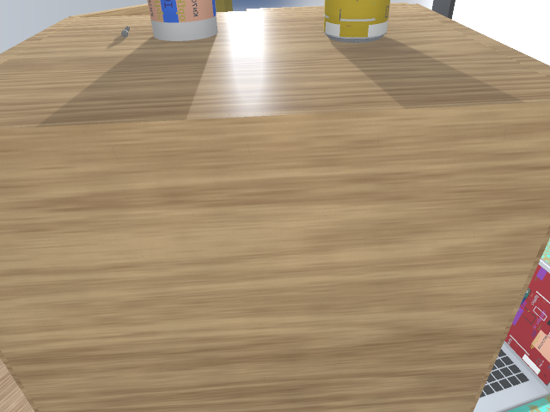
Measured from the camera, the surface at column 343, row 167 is 24.0 cm away.
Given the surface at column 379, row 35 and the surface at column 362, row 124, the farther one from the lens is the surface at column 379, row 35.
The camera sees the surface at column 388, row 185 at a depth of 24.9 cm.
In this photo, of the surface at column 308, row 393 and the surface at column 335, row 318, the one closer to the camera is the surface at column 335, row 318.
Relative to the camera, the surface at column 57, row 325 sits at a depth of 29.8 cm.
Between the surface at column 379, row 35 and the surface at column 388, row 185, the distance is 15.8 cm.
